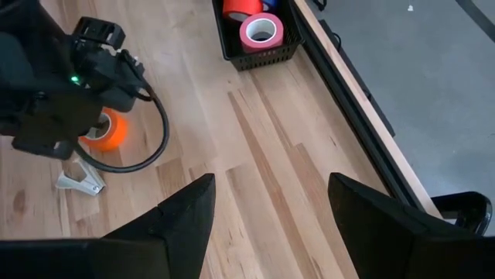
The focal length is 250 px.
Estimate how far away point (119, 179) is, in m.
0.353
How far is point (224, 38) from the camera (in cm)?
36.2
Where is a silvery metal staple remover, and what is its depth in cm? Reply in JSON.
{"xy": [81, 182], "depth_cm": 33.6}
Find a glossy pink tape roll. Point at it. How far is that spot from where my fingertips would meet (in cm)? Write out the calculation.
Where the fingertips would meet: at (275, 182), depth ≈ 10.9 cm
Glossy pink tape roll: at (259, 29), depth ≈ 36.8 cm
Ahead = object depth − fingertip depth = 36.8 − 10.9 = 25.9 cm
Right of the fingertips ≈ 0.1 cm
Down from the fingertips ≈ -18.1 cm
Distance = √(ahead² + right² + down²) = √(25.9² + 0.1² + (-18.1)²) = 31.6 cm
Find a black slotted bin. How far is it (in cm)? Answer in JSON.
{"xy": [267, 59], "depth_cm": 36.8}
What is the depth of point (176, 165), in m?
0.353
